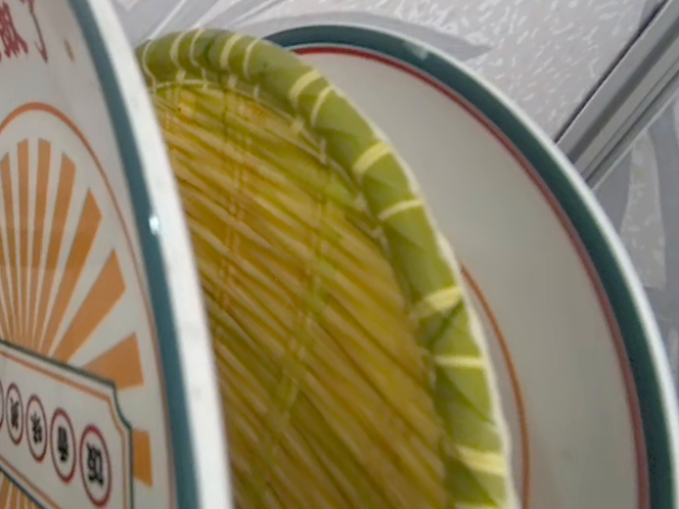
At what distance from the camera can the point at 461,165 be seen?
16.3 centimetres

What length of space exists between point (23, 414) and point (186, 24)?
281 millimetres

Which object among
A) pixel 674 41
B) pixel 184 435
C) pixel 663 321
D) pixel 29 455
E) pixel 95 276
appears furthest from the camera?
pixel 663 321

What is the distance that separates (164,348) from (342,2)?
399 mm

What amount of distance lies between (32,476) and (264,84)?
0.09 m

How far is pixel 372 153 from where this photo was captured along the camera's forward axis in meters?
0.13

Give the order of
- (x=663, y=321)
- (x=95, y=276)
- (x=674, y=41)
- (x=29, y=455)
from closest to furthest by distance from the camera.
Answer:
1. (x=95, y=276)
2. (x=29, y=455)
3. (x=674, y=41)
4. (x=663, y=321)

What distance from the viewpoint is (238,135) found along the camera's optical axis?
0.16 m

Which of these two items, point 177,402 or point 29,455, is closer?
point 177,402

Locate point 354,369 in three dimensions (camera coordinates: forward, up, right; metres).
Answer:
(0.138, -0.019, 0.001)

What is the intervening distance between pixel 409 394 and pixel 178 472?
6.3 centimetres

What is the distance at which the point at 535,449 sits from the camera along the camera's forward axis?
0.16 m

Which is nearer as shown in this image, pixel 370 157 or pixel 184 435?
pixel 184 435

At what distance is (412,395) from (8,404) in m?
0.09

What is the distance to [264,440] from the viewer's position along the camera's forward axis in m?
0.16

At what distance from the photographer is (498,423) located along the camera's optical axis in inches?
4.54

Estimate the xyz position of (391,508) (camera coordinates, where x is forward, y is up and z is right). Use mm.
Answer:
(131, -39, 6)

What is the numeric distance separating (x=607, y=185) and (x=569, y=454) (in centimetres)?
57.3

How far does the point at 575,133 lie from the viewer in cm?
67.2

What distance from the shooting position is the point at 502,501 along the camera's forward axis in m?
0.12

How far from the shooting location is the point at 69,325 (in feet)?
0.41

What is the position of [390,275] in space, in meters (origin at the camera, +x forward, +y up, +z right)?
(0.127, -0.003, 0.007)

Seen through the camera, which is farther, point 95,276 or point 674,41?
point 674,41
